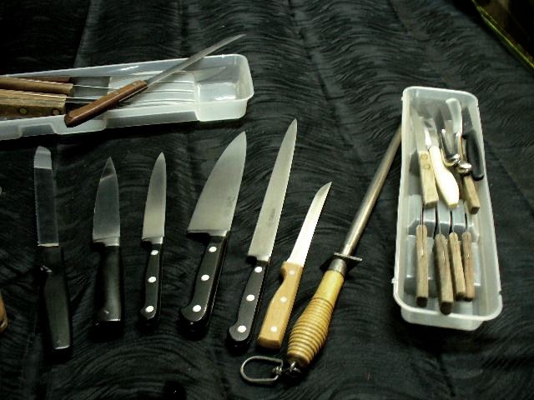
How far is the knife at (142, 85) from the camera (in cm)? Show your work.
Edge pixels: (64, 121), (241, 37)
Physical size parallel to the image plane ≈ 26.8 cm
Apparent size = √((241 − 64)² + (121 − 37)²) = 196 px
Focal length ≈ 570 px
Depth = focal length × physical size ÷ apparent size = 570 × 26.8 ÷ 196 = 77.9 cm
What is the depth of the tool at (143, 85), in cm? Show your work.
Edge pixels: (64, 122), (243, 36)
Physical size parallel to the image plane ≈ 27.1 cm
Apparent size = √((243 − 64)² + (122 − 36)²) = 199 px
Depth = focal length × physical size ÷ apparent size = 570 × 27.1 ÷ 199 = 77.6 cm
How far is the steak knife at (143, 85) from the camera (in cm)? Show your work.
Edge pixels: (65, 123), (244, 34)
Physical size parallel to the image plane ≈ 27.3 cm
Apparent size = √((244 − 65)² + (123 − 34)²) = 200 px
Depth = focal length × physical size ÷ apparent size = 570 × 27.3 ÷ 200 = 77.8 cm
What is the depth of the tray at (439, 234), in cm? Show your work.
Edge pixels: (446, 88), (446, 328)
Physical size parallel to the image plane ≈ 27.9 cm
Apparent size = 328 − 88 = 240 px
Depth = focal length × physical size ÷ apparent size = 570 × 27.9 ÷ 240 = 66.3 cm
